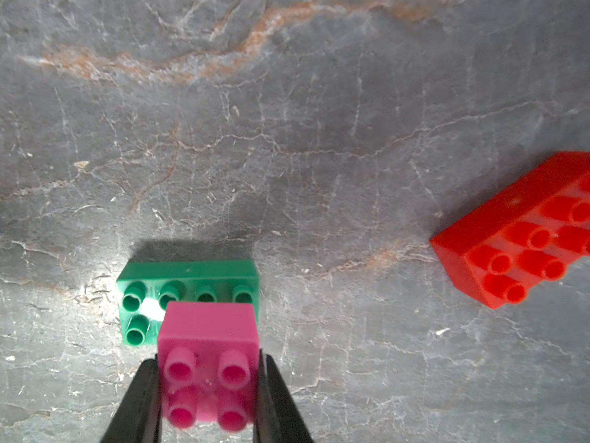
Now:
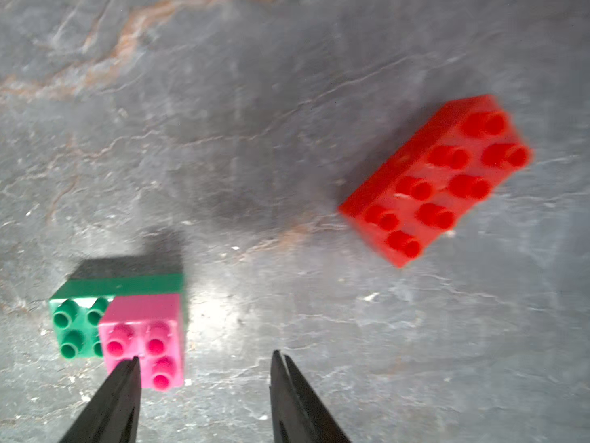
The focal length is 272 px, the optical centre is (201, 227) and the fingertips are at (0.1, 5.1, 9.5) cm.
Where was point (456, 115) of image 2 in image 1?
[577, 168]
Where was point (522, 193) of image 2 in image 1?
out of view
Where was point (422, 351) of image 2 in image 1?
[478, 391]
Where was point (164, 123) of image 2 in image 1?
[276, 128]
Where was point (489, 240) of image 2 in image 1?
[567, 292]
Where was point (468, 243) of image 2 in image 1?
[546, 292]
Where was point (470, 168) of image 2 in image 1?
out of view
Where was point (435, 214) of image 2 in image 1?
[546, 263]
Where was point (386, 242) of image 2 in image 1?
[482, 283]
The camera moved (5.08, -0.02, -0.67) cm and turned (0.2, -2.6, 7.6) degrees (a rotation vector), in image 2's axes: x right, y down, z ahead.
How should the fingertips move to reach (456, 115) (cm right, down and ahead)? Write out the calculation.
Same point in image 1: (577, 168)
Lens distortion: small
With the camera's turn undone = (577, 168) rotated by (-0.2, 2.6, -7.6) degrees = (603, 112)
Shift in x = 603 - 456 = 147 px
Pixels from centre = 603 - 201 = 402 px
Depth = (focal length * move right - pixels from centre * move ahead) / shift = (272 * 5.08 - 402 * (-0.67)) / 147 = (1381.76 - (-269.34)) / 147 = 1651.1 / 147 = 11.2 cm
Right of the camera: about 10.6 cm
Down from the camera: about -4.3 cm
Offset = (right, down, depth) - fingertips = (10.6, -4.3, 11.2) - (0.1, 5.1, 9.5) = (10.5, -9.4, 1.7) cm
Would the fingertips close on that exact spot? no
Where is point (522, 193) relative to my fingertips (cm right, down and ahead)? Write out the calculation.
Same point in image 1: out of view, so can't triangulate
Estimated depth: about 13.3 cm
Right of the camera: about 15.8 cm
Down from the camera: about -1.5 cm
Offset = (right, down, depth) - fingertips = (15.8, -1.5, 13.3) - (0.1, 5.1, 9.5) = (15.7, -6.6, 3.8) cm
Would the fingertips close on that exact spot? no
